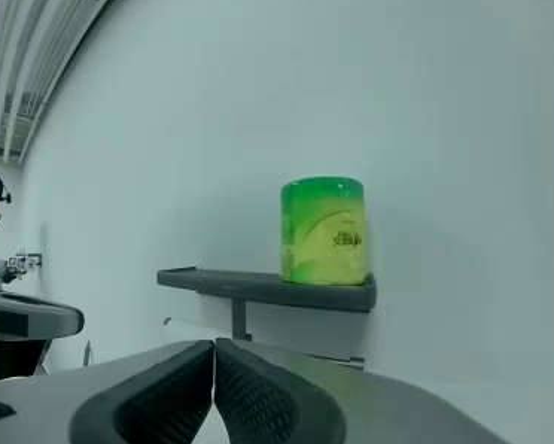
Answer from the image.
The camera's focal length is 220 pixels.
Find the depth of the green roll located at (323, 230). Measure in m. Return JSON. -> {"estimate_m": 0.23}
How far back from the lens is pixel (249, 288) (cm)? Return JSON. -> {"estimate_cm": 24}
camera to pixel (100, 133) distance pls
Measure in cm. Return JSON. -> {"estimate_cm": 68}
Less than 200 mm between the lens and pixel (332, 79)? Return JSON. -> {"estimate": false}
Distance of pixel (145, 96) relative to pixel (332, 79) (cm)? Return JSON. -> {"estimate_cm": 55}
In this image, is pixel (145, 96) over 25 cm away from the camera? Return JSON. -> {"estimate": true}
